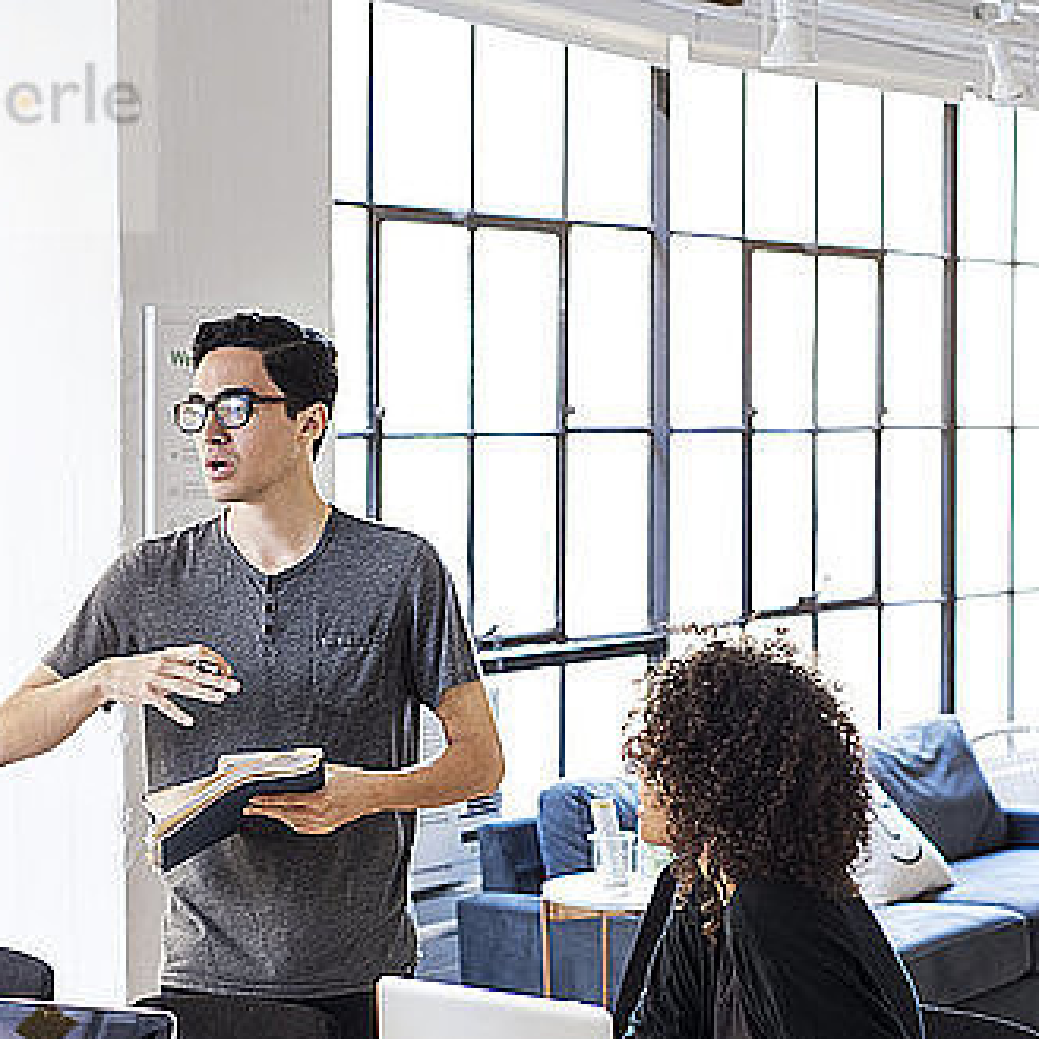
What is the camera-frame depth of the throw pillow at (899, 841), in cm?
775.4
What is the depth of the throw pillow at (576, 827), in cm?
684.8
